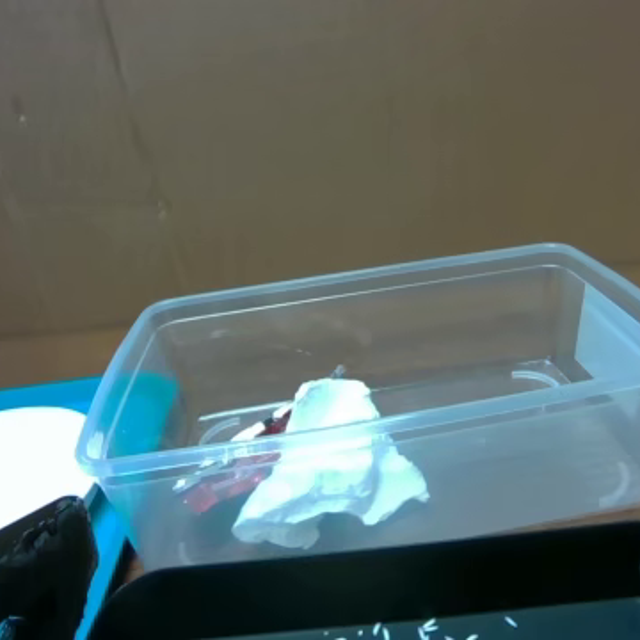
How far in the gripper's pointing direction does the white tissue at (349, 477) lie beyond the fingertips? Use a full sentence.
The axial distance from the jaws to the white tissue at (349, 477) is 15.6 cm.
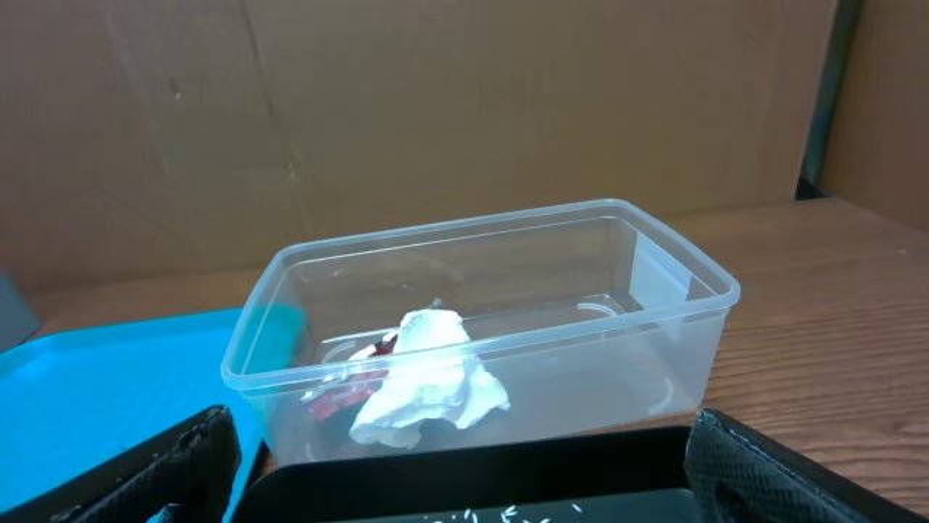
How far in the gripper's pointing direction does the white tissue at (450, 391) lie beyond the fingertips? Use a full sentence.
The axial distance from the jaws to the white tissue at (450, 391) is 15.7 cm.
